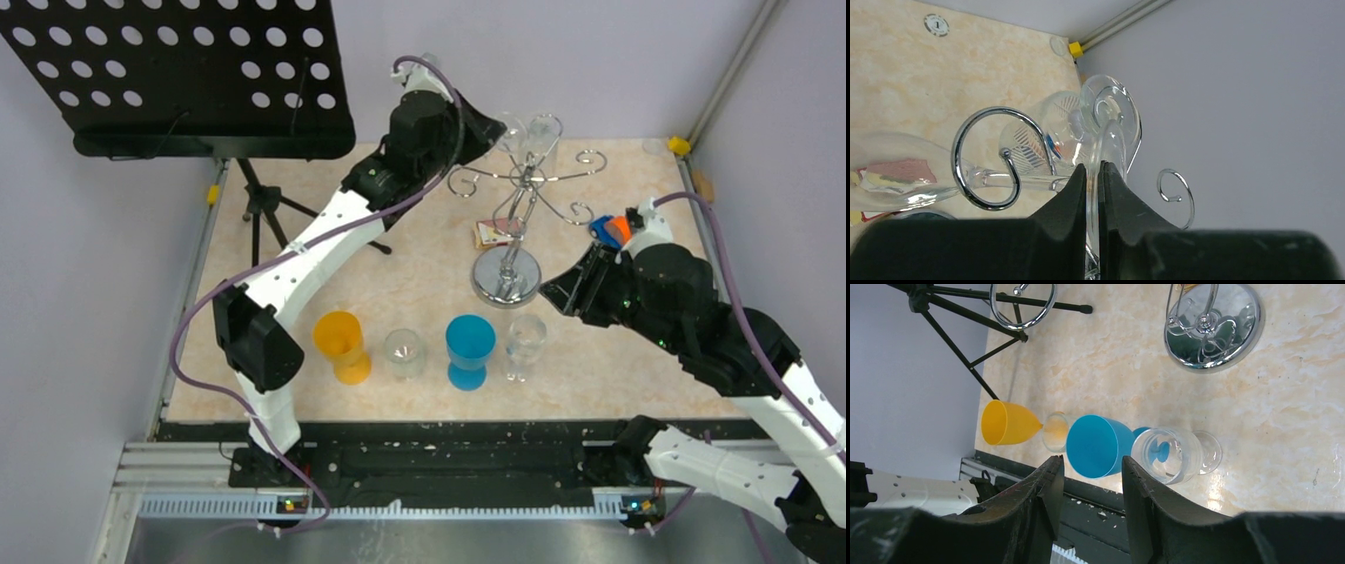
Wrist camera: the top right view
**Compute the norm of the vector from the spot at pixel (1133, 224) to the spot at pixel (1337, 235). Use centimetres.**
About 62.8cm

**Looking at this photo, what's the depth of the spot at pixel (1195, 186), in centimetres?**
About 67.9cm

**I need to know which of the spot at pixel (920, 245) and the spot at pixel (1115, 124) is farther from the camera.**
The spot at pixel (1115, 124)

**between the spot at pixel (1133, 224) and the spot at pixel (1216, 63) which is further from camera**
The spot at pixel (1216, 63)

**Please verify whether the lens is less than 100cm from the spot at pixel (1133, 40).**
Yes

**From this vantage point, how far off is the spot at pixel (1337, 235), in centimetres?**
About 53.1cm

